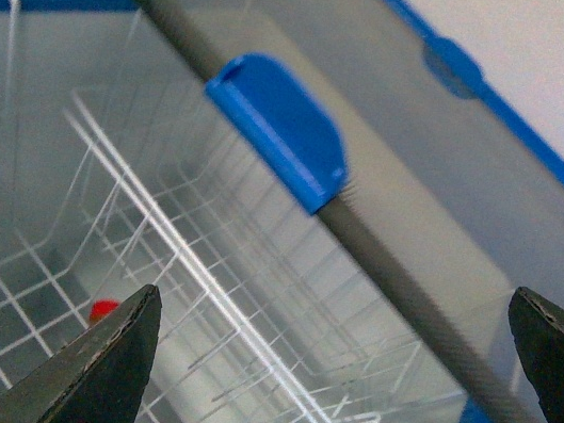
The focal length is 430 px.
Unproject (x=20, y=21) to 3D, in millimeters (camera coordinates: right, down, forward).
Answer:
(-182, -132, 298)

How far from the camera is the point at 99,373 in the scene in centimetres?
7.5

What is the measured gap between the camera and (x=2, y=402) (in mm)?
67

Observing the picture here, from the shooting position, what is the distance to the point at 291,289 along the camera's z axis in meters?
0.67

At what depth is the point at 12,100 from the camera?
1.106ft

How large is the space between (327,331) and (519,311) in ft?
1.88

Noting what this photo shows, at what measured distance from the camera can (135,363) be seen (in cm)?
8.8

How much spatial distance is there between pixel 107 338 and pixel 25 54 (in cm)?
31.8

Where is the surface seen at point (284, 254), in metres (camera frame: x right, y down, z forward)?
(0.004, 0.066, 0.657)

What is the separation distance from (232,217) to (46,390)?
60.6 cm

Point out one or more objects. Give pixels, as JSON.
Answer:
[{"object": "basket", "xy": [200, 298]}]

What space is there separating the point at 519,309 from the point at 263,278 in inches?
23.22

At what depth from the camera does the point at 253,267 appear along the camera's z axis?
0.67m

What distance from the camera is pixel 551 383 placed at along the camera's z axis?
0.274 feet

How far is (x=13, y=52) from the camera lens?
30.9 centimetres
